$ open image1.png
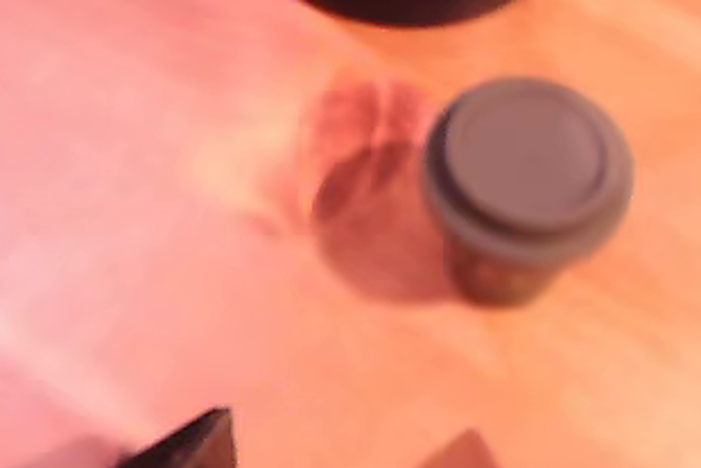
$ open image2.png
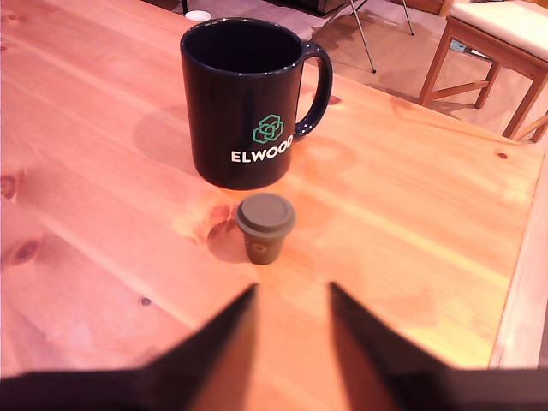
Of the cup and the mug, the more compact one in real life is the cup.
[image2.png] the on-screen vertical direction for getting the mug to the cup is down
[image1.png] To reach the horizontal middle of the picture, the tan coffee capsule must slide left.
